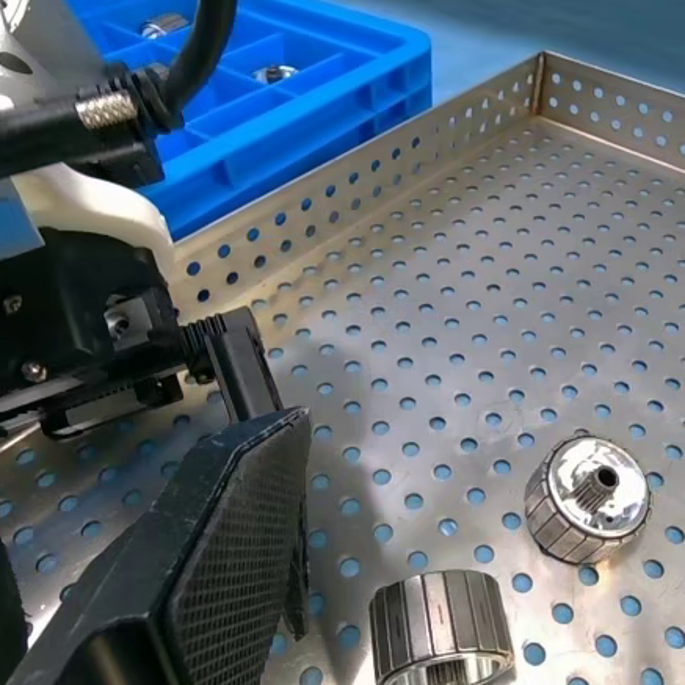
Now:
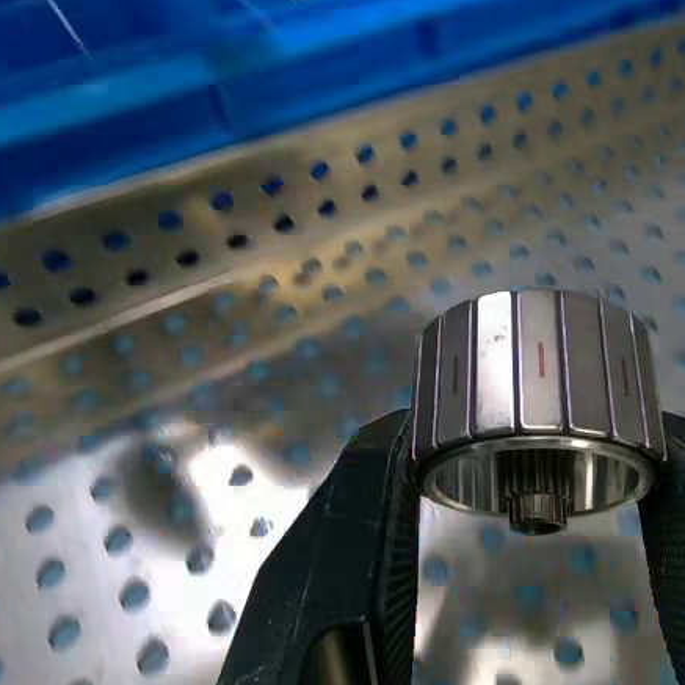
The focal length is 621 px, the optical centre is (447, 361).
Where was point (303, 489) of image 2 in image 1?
hidden
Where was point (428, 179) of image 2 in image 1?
[248, 273]
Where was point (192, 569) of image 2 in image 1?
hidden
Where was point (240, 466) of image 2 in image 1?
hidden
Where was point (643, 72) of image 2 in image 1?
[391, 164]
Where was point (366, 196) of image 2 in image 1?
[202, 296]
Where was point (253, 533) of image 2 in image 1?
hidden
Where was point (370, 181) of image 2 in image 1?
[203, 283]
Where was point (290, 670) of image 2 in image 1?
on the gripper
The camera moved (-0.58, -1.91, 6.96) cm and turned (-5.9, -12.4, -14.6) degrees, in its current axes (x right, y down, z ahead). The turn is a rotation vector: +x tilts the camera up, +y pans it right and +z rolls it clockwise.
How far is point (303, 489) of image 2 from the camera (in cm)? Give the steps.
Same point in image 1: hidden, so can't triangulate
Depth by eye ~ 15.3 cm
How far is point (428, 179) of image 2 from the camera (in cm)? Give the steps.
Same point in image 1: (248, 273)
Lens distortion: small
Corrected for the turn = (248, 273) rotated by (5.9, 12.4, 14.6) degrees = (420, 182)
Shift in x = 420 - 428 = -8 px, too small to triangulate
Depth by eye ~ 21.2 cm
